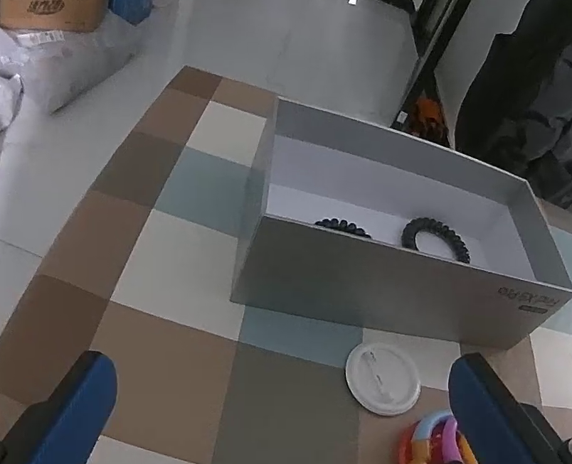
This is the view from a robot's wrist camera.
The camera is separated from pixel (56, 309) by 18 cm.
Pixel (315, 305) sits 21 cm from the camera.
In the real scene, pixel (494, 78) and pixel (56, 309) are separated by 65 cm, point to point.
Pixel (189, 45) and pixel (494, 78) differ in depth, and the closer of them is pixel (494, 78).
